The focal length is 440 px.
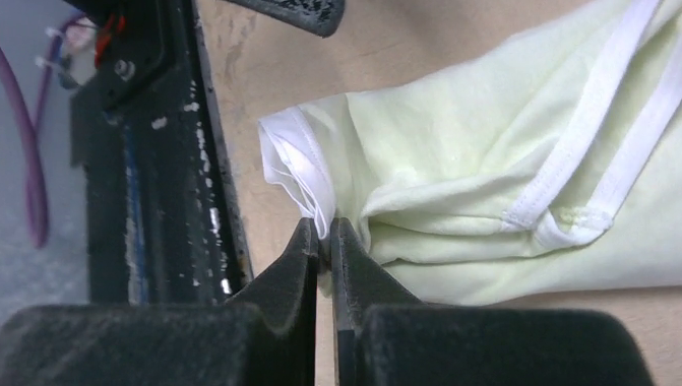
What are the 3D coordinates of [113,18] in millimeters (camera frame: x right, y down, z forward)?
(-164, -125, 308)

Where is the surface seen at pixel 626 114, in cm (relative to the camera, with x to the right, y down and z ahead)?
(8.3, -2.3, 12.8)

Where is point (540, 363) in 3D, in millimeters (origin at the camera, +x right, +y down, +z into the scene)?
(14, 12, 32)

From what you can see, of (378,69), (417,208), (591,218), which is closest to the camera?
(591,218)

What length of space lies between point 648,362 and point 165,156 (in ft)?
0.80

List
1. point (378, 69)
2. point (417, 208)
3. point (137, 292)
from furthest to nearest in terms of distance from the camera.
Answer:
point (137, 292), point (378, 69), point (417, 208)

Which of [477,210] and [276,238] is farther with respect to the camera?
[276,238]

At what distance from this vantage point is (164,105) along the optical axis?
0.27m

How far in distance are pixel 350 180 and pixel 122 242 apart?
17.0 cm

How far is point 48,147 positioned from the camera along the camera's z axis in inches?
13.52

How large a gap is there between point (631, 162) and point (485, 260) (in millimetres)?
52

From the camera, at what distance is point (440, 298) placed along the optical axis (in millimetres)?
156

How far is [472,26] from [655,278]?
0.354ft

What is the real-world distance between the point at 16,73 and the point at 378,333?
20.13 inches

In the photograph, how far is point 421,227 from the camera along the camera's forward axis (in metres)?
0.15

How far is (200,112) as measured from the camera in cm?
25.5

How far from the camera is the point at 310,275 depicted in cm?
9.6

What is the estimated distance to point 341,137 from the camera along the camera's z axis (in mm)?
161

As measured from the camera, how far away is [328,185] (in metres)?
0.15

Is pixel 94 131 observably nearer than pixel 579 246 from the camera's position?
No

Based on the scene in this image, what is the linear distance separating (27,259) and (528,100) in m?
0.35

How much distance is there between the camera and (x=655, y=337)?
123 millimetres

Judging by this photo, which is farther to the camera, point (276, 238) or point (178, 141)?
point (178, 141)
